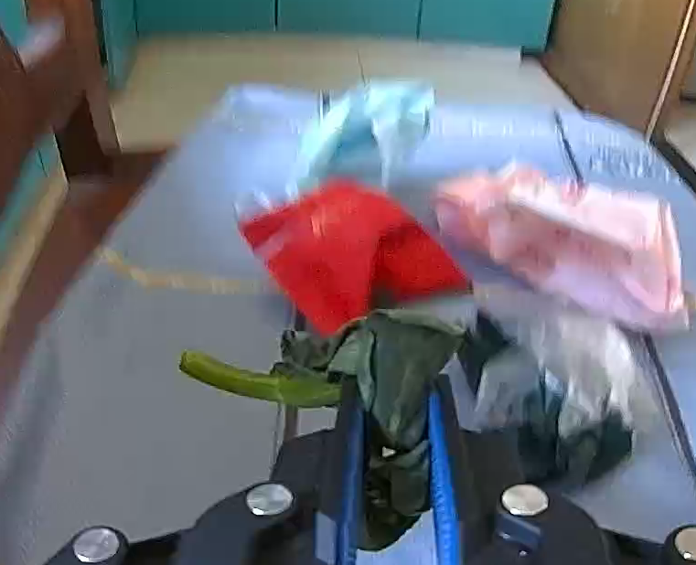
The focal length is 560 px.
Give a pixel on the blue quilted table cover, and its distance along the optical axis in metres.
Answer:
[96, 425], 0.201 metres

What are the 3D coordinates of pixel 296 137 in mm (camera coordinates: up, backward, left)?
(94, -358, 34)

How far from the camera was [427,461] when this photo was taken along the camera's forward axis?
0.356 feet

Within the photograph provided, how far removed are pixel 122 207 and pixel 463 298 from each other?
20.3 centimetres

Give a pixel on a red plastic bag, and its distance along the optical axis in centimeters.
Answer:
(357, 251), 22.9 centimeters

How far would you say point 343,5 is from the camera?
1491 millimetres

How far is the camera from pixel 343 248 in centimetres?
22.9

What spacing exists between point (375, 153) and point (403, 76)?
1302mm

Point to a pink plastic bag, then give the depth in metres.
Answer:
(567, 247), 0.233 metres

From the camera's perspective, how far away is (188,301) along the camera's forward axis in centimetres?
25.2

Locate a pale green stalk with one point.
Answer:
[260,383]

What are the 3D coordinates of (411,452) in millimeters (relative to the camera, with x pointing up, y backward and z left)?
(-34, -109, -12)

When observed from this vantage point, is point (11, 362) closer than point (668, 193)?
Yes

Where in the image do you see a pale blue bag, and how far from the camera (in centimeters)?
(366, 123), 26.7 centimeters

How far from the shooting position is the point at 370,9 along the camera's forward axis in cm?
150.4

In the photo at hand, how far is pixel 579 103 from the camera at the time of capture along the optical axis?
144.9 centimetres

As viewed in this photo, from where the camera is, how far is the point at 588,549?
0.217ft

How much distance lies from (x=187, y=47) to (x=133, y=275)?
4.942 feet

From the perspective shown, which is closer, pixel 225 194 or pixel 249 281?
pixel 249 281

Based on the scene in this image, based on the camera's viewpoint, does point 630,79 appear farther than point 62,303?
Yes

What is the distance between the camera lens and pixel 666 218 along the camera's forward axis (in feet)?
0.650

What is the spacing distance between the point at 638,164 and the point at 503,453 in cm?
33.6
